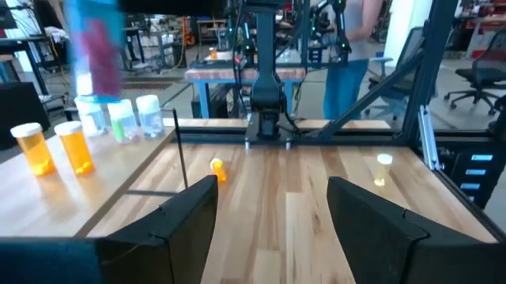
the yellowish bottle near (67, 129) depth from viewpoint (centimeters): 29.6
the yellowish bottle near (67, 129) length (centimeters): 6.6
